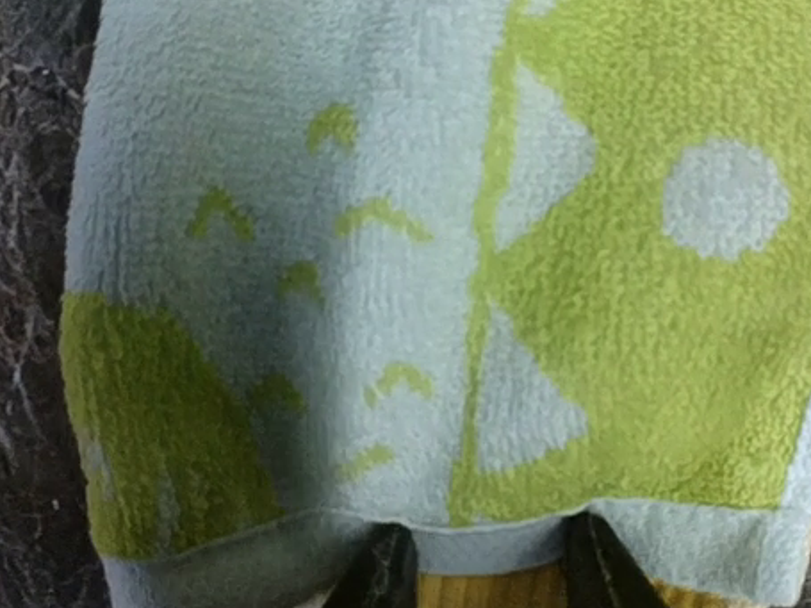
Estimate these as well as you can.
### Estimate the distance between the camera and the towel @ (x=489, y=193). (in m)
Around 0.089 m.

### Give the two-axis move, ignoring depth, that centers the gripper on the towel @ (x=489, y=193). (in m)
About 0.001 m to the left and 0.055 m up.

